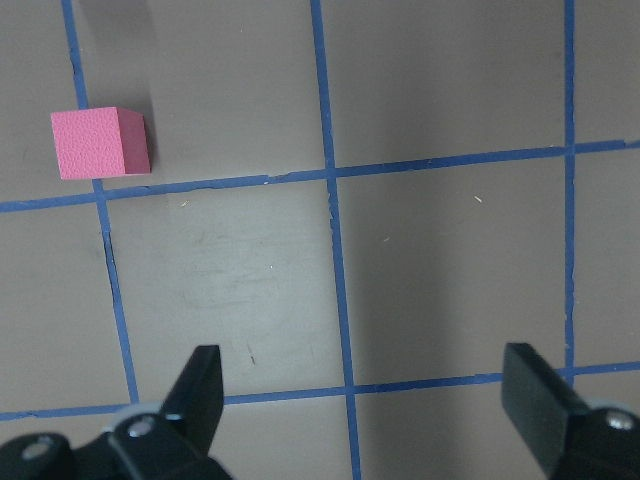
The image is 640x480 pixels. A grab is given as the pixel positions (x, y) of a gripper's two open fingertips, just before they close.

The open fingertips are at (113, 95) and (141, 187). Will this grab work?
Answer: Yes

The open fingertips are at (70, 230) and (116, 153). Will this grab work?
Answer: No

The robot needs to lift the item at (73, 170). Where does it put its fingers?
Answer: [[99, 101], [110, 187]]

